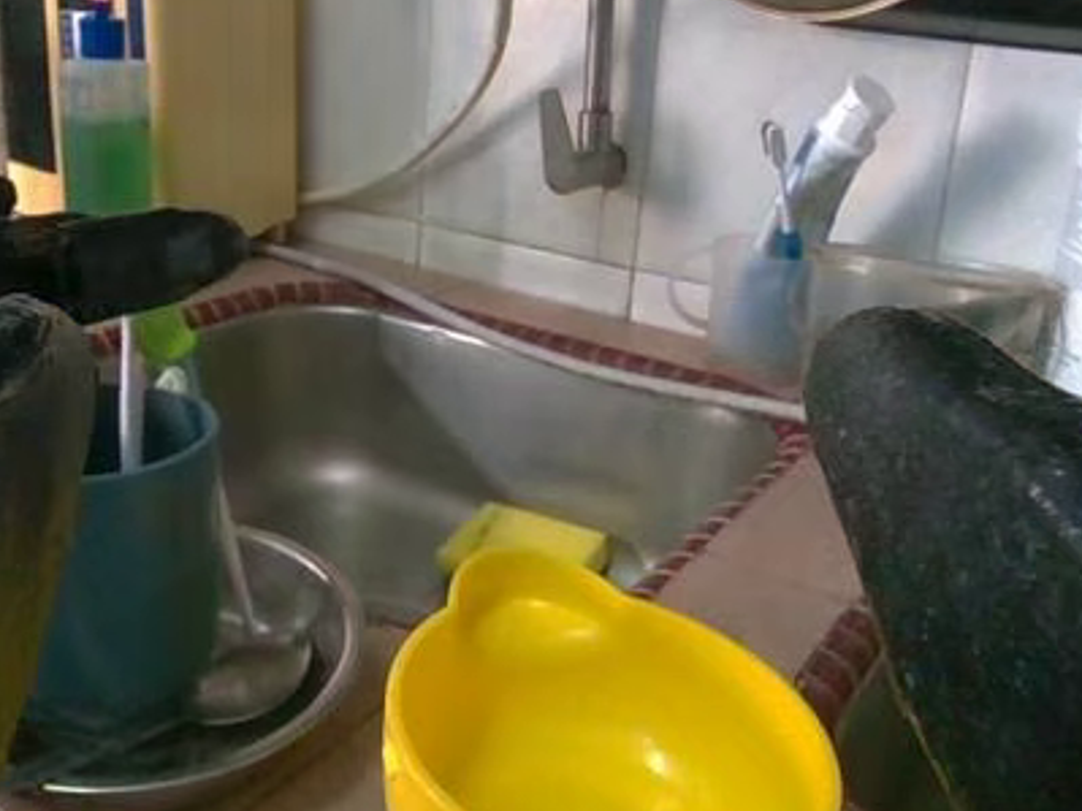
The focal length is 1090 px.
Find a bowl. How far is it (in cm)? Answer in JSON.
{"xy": [611, 779], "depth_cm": 29.6}
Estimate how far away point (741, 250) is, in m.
0.661
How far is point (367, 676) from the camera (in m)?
0.378
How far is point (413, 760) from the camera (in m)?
0.249
